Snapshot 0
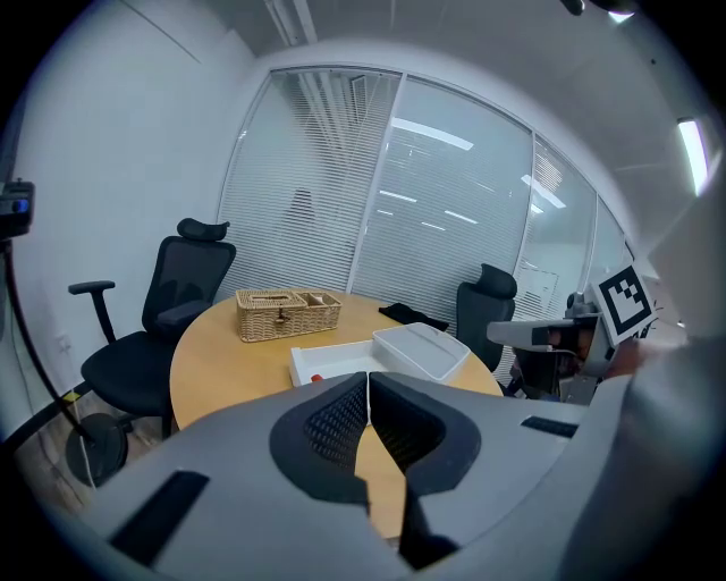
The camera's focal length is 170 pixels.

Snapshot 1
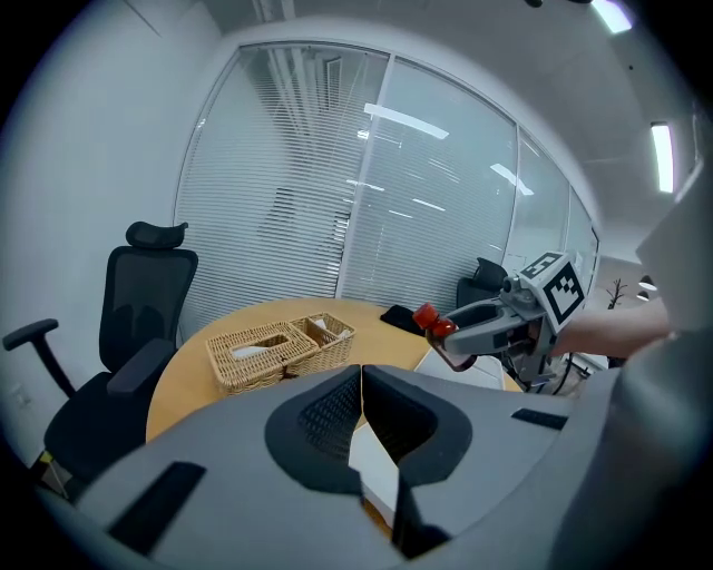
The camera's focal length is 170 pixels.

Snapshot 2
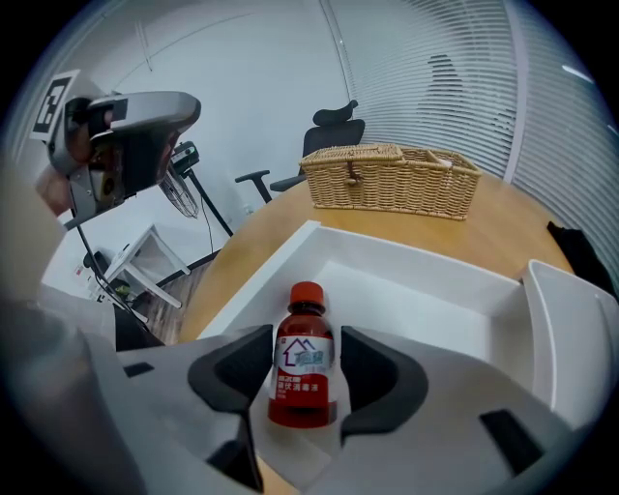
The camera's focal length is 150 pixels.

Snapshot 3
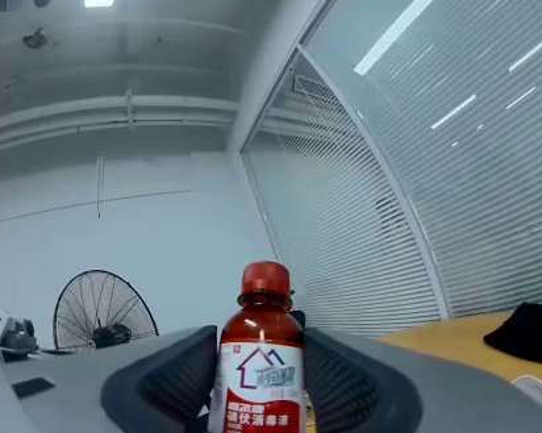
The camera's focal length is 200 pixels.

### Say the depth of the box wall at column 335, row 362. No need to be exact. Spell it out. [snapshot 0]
Fifteen inches

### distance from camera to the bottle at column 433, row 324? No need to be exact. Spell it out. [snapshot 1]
Eight inches

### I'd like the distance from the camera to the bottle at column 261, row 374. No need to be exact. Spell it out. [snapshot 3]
Three inches

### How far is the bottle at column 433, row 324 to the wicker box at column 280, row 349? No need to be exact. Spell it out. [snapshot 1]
Ten inches

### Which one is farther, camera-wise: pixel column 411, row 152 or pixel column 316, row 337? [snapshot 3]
Pixel column 411, row 152

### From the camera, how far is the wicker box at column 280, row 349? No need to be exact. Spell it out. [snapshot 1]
Ten inches

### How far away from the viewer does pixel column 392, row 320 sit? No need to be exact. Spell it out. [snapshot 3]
Thirty-one inches

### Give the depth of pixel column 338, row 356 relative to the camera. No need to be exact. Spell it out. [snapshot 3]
Three inches

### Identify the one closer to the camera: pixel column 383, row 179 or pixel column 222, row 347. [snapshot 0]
Pixel column 222, row 347

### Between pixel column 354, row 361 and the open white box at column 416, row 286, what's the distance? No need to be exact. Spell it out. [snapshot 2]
Three inches

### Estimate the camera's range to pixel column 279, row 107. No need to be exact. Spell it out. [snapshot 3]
Fifty-two inches

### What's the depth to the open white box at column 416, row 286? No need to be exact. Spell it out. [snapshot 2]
Five inches

